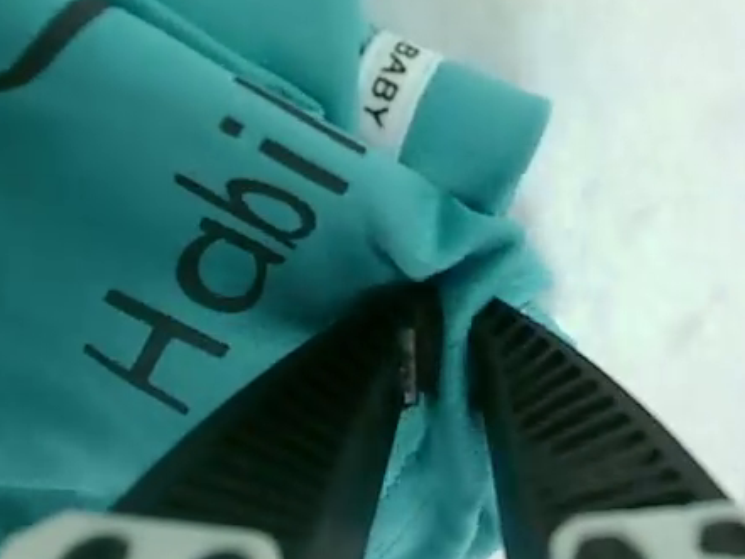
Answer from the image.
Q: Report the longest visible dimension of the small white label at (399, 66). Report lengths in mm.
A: 16 mm
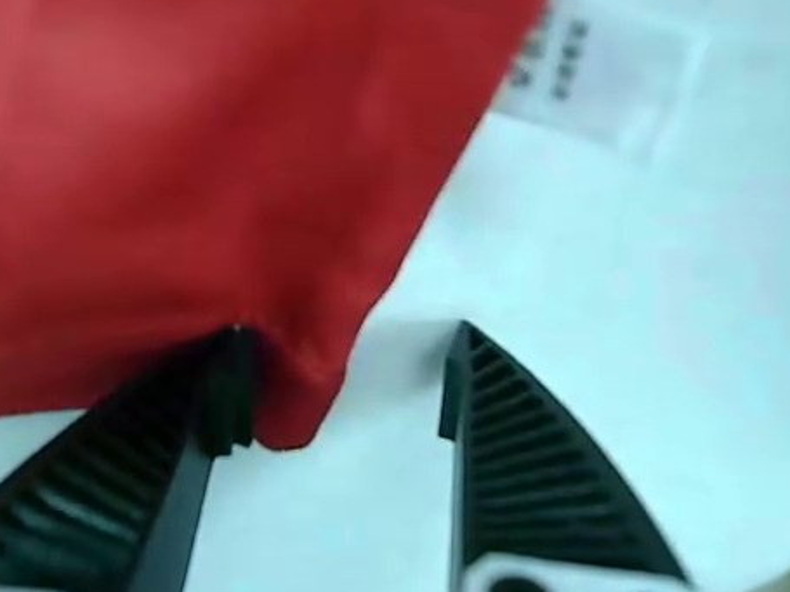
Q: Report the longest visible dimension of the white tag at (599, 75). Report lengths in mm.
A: 25 mm
